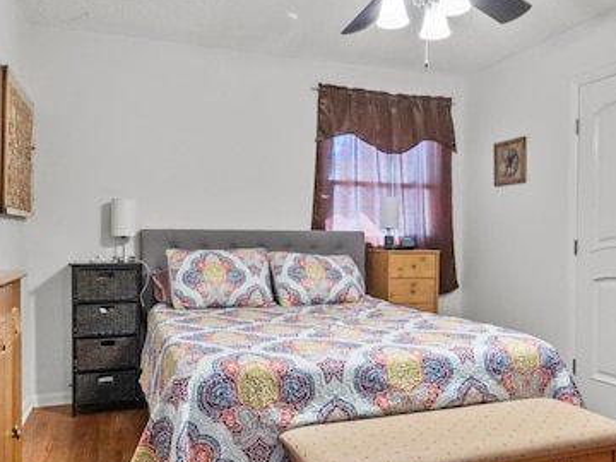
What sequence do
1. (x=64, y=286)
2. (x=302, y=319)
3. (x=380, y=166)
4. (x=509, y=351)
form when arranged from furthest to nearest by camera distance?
(x=380, y=166), (x=64, y=286), (x=302, y=319), (x=509, y=351)

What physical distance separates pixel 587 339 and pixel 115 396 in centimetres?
303

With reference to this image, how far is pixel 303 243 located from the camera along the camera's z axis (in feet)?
13.9

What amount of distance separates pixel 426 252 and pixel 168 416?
2798 mm

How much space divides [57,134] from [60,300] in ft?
3.64

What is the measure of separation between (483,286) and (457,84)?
173 centimetres

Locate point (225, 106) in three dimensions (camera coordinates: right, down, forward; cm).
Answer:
(-60, -91, 423)

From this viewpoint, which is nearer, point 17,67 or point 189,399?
point 189,399

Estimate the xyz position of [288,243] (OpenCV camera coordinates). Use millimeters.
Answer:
(-142, 98, 4213)

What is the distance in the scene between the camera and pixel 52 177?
12.6ft

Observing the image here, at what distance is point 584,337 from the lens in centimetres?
360

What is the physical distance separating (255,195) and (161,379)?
225cm

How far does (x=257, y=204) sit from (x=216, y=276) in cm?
96

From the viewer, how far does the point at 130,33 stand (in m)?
3.94

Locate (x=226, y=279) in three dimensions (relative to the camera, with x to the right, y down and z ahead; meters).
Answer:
(-0.49, 0.30, 3.48)

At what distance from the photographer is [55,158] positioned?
386cm

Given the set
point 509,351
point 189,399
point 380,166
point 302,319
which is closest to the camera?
point 189,399

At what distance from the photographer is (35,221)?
12.4 ft

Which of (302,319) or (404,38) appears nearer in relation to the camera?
(302,319)

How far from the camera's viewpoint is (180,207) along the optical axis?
4114 mm

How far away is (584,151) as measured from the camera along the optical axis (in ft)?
11.9

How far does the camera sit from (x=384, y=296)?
423 cm
